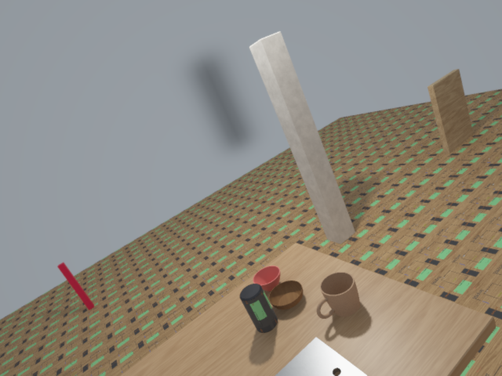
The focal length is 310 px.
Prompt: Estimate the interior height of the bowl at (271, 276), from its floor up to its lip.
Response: 44 mm

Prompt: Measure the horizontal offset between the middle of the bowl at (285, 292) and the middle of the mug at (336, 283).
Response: 178 mm

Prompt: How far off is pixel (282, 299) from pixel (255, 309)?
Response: 149 mm

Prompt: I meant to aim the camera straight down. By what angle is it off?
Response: 73 deg

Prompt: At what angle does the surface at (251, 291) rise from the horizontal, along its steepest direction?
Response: 1 deg

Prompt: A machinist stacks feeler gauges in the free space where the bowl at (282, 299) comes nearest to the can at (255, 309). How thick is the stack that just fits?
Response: 12 mm

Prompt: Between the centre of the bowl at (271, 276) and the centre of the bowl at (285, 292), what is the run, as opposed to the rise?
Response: 110 mm

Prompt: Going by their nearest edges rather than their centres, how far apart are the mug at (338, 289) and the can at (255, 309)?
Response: 133 mm

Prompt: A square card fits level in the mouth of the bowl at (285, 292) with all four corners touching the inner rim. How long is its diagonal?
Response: 103 mm

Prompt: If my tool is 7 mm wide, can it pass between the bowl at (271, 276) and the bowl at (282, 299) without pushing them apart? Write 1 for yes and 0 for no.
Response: 1

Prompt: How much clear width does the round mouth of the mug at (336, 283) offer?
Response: 83 mm

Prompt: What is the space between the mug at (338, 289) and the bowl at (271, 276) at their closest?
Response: 188 mm

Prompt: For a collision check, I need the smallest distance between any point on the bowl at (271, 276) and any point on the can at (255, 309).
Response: 84 mm

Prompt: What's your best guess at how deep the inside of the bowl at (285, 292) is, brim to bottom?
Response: 29 mm

